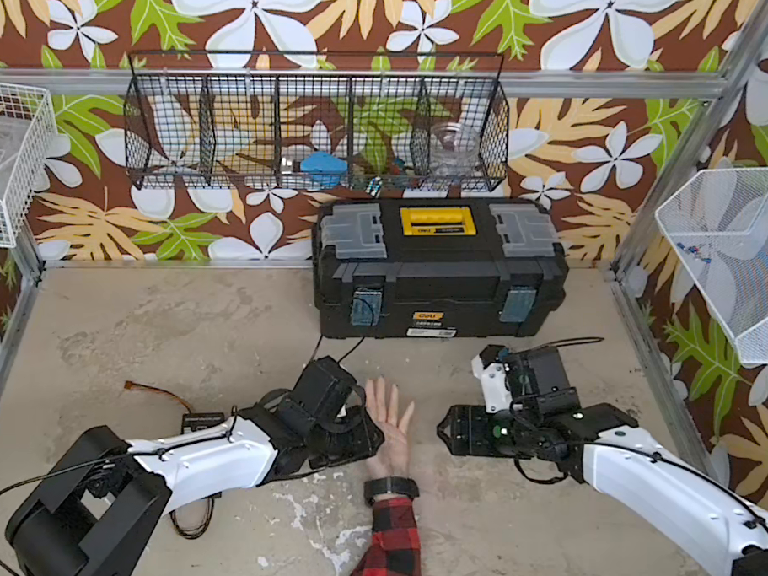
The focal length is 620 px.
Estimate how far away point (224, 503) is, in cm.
91.5
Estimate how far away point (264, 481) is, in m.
0.669
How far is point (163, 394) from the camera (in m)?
1.044
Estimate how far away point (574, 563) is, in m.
0.867
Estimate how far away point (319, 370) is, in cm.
71.7
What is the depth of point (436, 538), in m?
0.891
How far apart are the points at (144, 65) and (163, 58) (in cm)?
3.4
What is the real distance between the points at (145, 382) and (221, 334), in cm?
16.5
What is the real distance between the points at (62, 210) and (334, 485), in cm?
71.9
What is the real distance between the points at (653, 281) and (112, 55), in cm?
104.8
